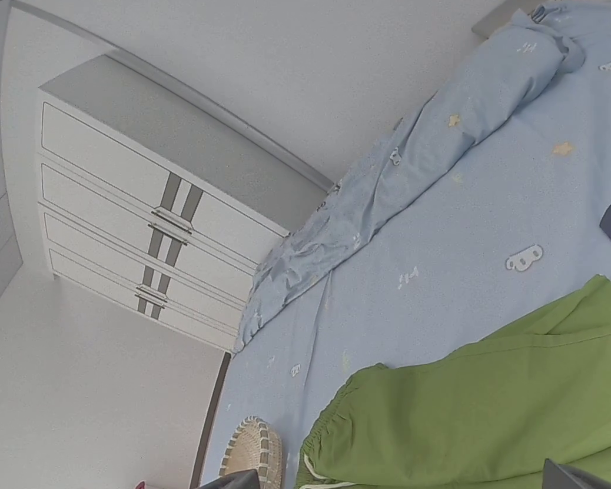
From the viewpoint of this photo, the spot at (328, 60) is 1.48 m away.
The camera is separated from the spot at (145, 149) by 1.42 m.
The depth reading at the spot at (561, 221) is 0.29 m.
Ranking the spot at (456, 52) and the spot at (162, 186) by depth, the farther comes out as the spot at (162, 186).
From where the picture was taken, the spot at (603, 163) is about 0.27 m away.
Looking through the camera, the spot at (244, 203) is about 1.53 m away.
